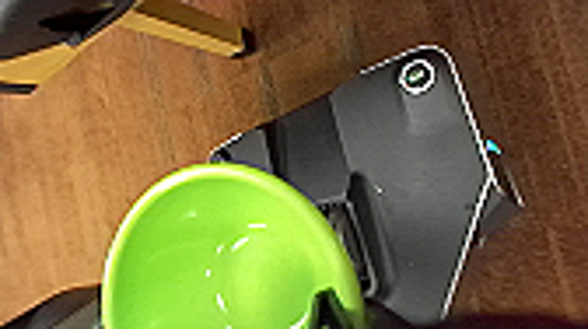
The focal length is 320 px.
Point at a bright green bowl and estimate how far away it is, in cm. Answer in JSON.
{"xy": [229, 253], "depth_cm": 17.2}
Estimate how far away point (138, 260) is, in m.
0.151
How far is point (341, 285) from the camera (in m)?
0.133
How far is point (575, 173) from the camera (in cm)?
65.3
